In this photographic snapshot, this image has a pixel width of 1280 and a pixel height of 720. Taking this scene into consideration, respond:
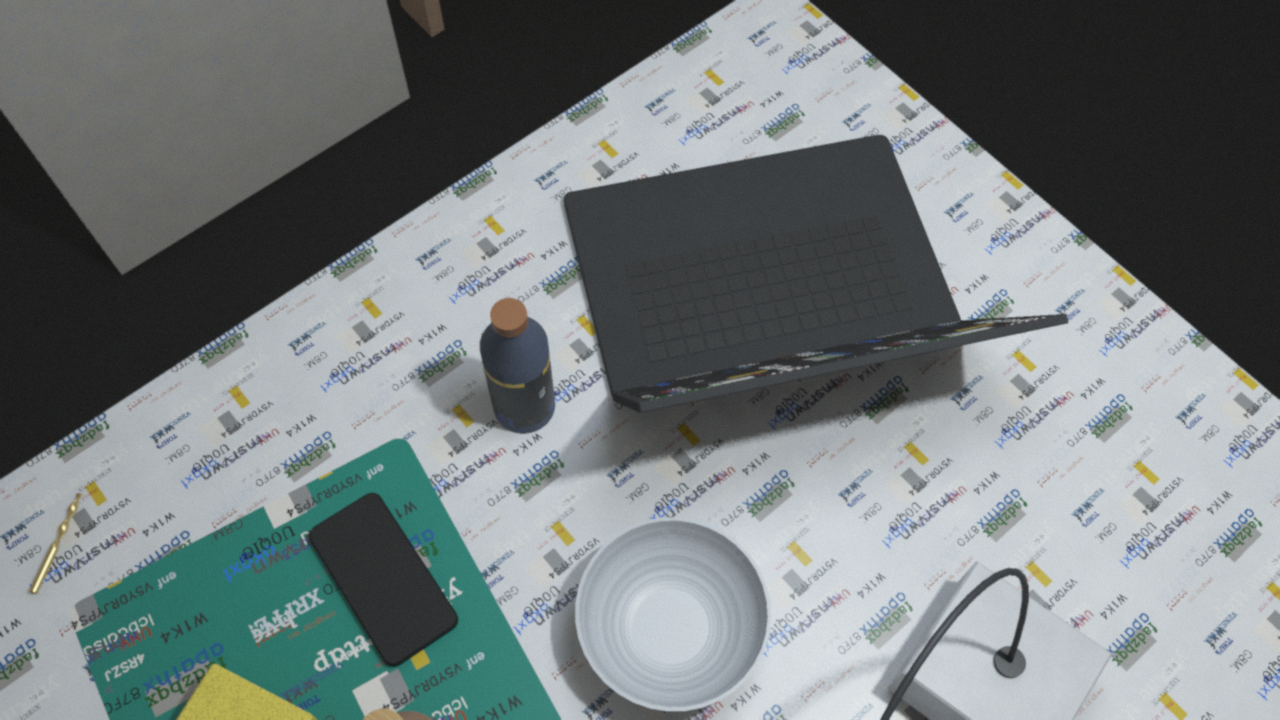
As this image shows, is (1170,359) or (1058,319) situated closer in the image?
(1058,319)

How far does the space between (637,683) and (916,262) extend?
500mm

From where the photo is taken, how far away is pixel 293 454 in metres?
1.10

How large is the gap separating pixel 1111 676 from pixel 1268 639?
14.7cm

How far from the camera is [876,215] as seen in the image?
1215mm

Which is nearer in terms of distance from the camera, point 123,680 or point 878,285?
point 123,680

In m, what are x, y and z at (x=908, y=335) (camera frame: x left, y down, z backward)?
(-0.242, -0.022, -1.077)

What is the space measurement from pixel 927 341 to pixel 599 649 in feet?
1.22

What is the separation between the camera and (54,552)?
1052 millimetres

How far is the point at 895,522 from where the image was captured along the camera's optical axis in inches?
42.62

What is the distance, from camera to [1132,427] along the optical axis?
1.13m

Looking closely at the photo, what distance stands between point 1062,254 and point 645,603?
558 mm

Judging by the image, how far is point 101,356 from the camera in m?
2.11

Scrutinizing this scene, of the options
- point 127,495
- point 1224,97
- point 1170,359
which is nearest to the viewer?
point 127,495

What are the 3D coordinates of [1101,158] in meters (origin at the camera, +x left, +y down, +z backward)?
(-0.903, -0.394, -2.339)

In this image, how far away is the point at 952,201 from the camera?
1240mm

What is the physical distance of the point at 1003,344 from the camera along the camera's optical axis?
3.825ft
